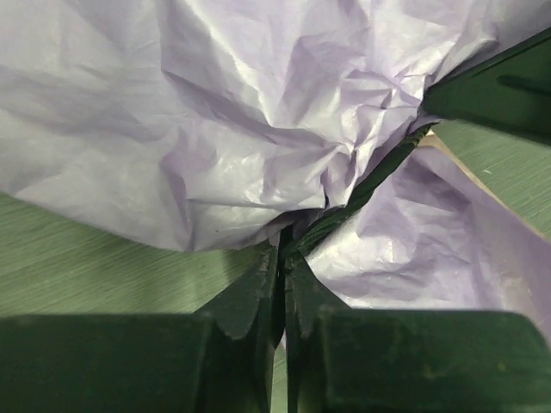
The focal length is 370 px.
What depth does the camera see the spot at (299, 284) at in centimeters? 9.8 centimeters
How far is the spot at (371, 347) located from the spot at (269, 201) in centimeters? 9.8 centimeters
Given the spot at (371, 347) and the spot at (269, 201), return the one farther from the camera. the spot at (269, 201)
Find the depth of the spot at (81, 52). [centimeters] 14.0 centimeters
